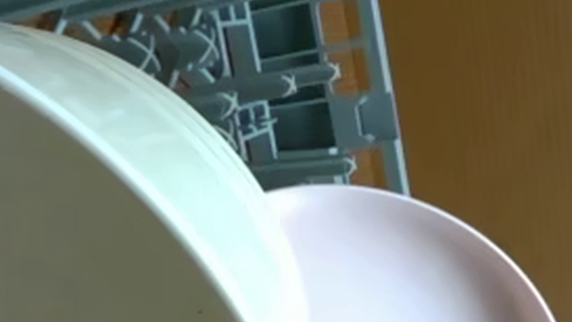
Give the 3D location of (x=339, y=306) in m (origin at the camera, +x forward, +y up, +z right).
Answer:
(0.285, -0.061, 0.023)

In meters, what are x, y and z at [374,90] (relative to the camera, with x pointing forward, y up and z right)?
(0.418, 0.043, 0.055)

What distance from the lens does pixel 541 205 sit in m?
0.560

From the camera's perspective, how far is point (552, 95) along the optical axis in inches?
21.03

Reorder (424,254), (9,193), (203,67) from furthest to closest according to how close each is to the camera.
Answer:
(203,67) → (424,254) → (9,193)

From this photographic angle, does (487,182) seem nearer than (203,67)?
No

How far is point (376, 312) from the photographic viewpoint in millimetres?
284

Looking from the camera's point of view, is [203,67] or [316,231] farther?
[203,67]

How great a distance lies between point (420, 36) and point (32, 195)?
483mm

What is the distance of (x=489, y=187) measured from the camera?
575 mm

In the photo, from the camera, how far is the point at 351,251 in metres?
0.279

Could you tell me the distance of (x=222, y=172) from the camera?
0.108 metres

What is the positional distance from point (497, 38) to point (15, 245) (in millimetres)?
479

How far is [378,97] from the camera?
0.418m

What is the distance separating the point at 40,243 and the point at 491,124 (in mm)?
481

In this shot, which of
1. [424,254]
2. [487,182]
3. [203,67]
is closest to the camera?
[424,254]

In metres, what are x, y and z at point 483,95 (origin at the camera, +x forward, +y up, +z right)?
(0.560, 0.055, 0.165)

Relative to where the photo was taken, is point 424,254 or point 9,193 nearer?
point 9,193

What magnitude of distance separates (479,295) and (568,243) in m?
0.326

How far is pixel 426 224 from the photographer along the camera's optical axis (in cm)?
26.5

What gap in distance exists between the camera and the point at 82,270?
138 millimetres

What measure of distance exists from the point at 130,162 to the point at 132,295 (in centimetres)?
6.4

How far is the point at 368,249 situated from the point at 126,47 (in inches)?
5.93
